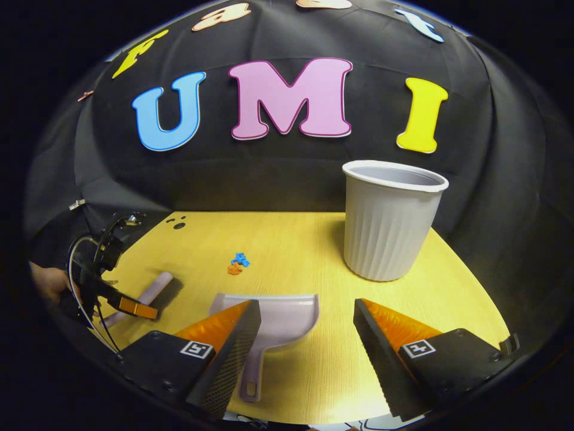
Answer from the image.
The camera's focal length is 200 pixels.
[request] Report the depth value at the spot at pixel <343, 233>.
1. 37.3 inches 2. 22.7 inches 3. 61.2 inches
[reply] 2
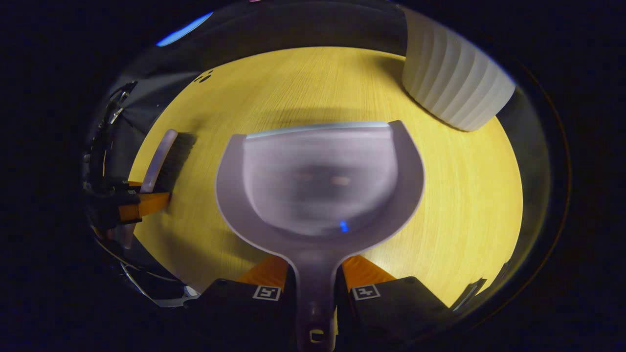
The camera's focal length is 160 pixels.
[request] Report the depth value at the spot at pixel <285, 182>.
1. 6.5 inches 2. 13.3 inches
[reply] 1
